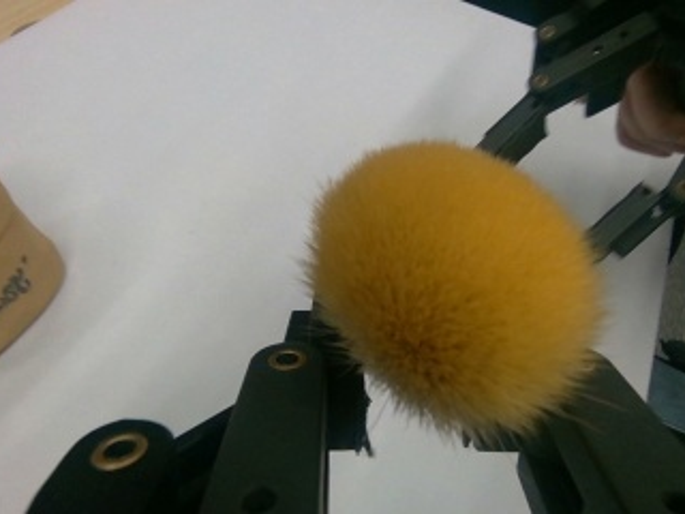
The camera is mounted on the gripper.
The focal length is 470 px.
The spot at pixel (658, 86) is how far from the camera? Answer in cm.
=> 19.7
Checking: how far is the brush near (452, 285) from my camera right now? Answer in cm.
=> 5.8
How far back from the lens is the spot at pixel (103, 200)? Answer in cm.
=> 29.2
